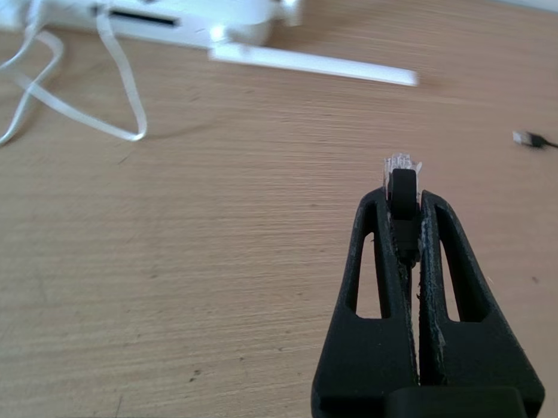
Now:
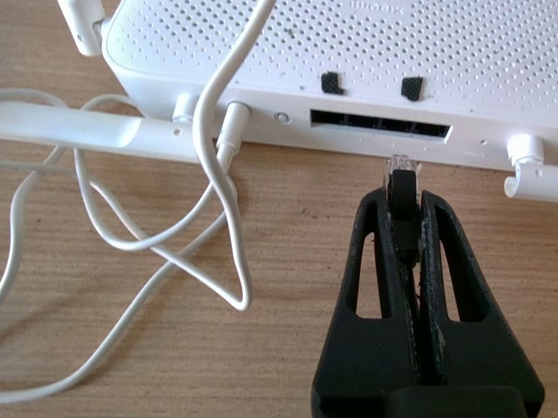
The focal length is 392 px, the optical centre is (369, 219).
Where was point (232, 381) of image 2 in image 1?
[77, 172]
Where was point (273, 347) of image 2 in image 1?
[100, 159]
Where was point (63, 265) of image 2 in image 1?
out of view
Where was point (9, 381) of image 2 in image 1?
out of view
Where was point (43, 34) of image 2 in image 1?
out of view
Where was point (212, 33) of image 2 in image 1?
out of view
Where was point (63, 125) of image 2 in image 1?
out of view
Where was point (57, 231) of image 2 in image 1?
out of view
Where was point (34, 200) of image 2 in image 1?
out of view
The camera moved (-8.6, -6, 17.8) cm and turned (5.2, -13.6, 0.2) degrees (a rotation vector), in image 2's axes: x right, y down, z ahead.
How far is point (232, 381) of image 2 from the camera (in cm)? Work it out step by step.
Match in image 1: (77, 172)
Lens distortion: small
Corrected for the turn = (77, 172) rotated by (-5.2, 13.6, -0.2) degrees = (203, 212)
Parallax in y = 212 - 381 = -169 px
Pixels from centre = 212 - 219 = -7 px
Depth = (focal length * move down - pixels from centre * move ahead) / parallax = (392 * (-6) - (-7) * 17.8) / (-169) = (-2352 - (-124.6)) / (-169) = -2227.4 / (-169) = 13.2 cm
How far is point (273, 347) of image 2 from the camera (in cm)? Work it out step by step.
Match in image 1: (100, 159)
Lens distortion: small
Corrected for the turn = (100, 159) rotated by (-5.2, 13.6, -0.2) degrees = (221, 201)
Parallax in y = 201 - 347 = -146 px
Pixels from centre = 201 - 219 = -18 px
Depth = (focal length * move down - pixels from centre * move ahead) / parallax = (392 * (-6) - (-18) * 17.8) / (-146) = (-2352 - (-320.4)) / (-146) = -2031.6 / (-146) = 13.9 cm
